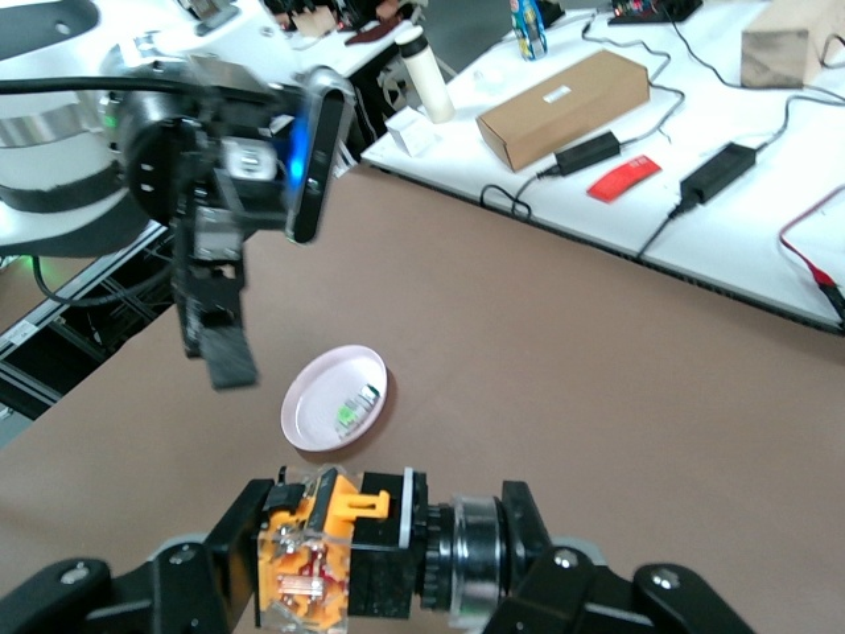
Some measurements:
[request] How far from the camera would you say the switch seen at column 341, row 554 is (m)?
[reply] 0.126
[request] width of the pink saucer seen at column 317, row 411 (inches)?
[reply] 7.3
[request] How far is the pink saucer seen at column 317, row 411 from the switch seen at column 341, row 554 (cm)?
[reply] 69.4
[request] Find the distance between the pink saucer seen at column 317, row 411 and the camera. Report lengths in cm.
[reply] 79.9
